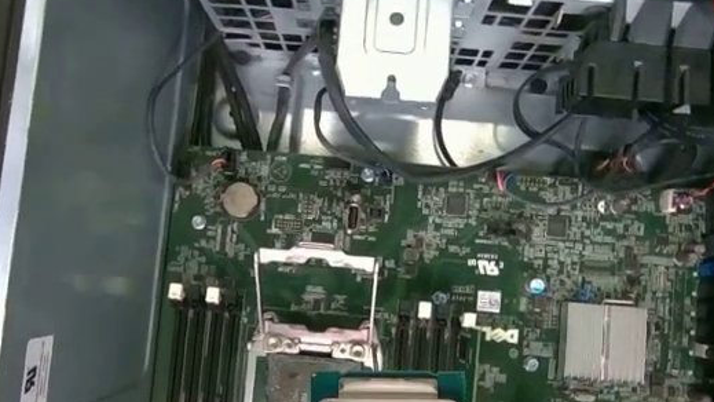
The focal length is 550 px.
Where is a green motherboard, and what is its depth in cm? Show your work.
Location: (560, 307)
Edges: (158, 328), (692, 337)
Apparent span = √((692 − 158)² + (337 − 328)²) = 534 px
Real span ≈ 30.1 cm
Depth = focal length × real span ÷ apparent span = 550 × 30.1 ÷ 534 = 31.0 cm
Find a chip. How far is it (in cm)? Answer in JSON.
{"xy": [457, 201], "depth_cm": 31.2}
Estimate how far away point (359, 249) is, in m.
0.311
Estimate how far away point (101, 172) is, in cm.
23.4
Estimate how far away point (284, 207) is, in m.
0.313
